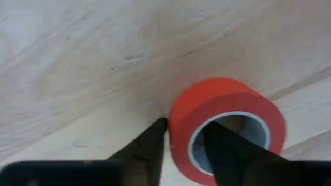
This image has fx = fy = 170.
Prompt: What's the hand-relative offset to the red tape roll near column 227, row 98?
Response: That's 15 millimetres right, 30 millimetres up and 32 millimetres back.

